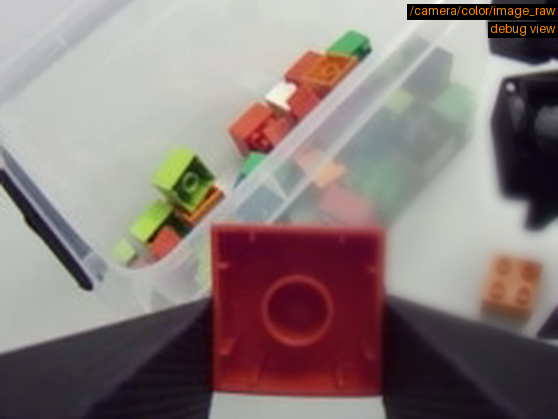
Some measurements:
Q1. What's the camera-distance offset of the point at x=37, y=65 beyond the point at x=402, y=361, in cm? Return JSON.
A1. {"value_cm": 21.5}

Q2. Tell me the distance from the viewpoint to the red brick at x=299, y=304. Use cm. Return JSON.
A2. {"value_cm": 10.7}

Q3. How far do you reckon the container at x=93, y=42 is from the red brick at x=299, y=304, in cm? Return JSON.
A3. {"value_cm": 27.1}

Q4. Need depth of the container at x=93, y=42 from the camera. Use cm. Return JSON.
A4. {"value_cm": 32.4}

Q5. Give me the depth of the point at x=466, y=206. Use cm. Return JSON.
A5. {"value_cm": 37.6}

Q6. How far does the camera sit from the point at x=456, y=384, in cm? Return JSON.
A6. {"value_cm": 6.3}

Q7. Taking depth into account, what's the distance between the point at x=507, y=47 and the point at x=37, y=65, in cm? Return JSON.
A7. {"value_cm": 25.2}

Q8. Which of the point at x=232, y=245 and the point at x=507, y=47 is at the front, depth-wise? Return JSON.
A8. {"value": "point at x=232, y=245"}

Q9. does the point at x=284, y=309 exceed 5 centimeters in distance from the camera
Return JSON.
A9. {"value": true}

